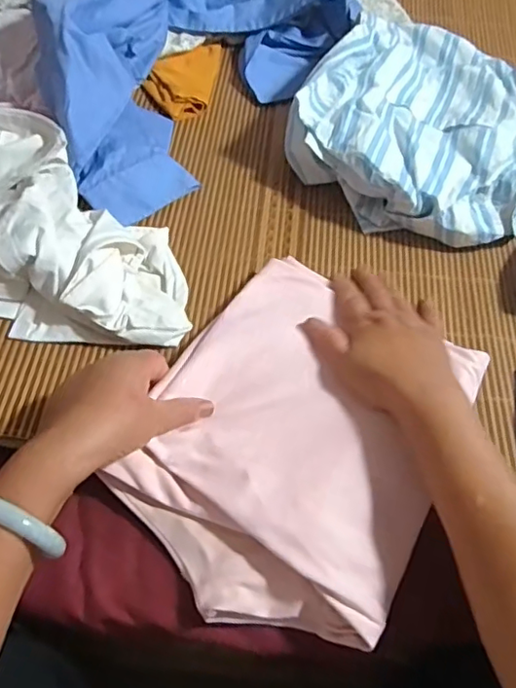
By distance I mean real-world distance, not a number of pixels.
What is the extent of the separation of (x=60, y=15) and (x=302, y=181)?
0.304 metres

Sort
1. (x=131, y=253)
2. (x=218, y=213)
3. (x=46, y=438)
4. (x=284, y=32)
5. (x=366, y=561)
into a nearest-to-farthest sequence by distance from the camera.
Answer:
(x=46, y=438) < (x=366, y=561) < (x=131, y=253) < (x=218, y=213) < (x=284, y=32)

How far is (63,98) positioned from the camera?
24.08 inches

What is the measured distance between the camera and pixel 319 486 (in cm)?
44.1

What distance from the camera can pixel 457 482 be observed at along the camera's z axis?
402mm

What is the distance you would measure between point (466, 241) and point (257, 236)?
0.218 meters

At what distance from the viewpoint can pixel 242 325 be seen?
52.5 centimetres

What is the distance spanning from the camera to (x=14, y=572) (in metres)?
0.364

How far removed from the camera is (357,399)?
48.9cm

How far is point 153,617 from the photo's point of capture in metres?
0.436

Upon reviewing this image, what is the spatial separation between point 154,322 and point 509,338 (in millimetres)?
341

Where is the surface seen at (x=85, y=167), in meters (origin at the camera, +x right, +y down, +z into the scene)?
(-0.184, -0.188, 0.619)

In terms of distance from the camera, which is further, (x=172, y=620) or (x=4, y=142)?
(x=4, y=142)

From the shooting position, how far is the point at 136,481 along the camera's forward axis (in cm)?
44.8

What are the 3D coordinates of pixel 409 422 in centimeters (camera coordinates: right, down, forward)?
(11.6, 6.0, 44.5)

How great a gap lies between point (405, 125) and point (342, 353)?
0.924 feet

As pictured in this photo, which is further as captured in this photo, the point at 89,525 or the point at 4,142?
the point at 4,142

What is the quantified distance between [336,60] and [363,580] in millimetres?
543

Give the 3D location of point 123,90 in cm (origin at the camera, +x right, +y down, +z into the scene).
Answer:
(-15.1, -28.5, 64.9)

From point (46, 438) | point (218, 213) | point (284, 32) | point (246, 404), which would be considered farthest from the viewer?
point (284, 32)

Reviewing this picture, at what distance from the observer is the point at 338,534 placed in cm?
42.2

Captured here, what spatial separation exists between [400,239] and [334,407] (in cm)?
23.1
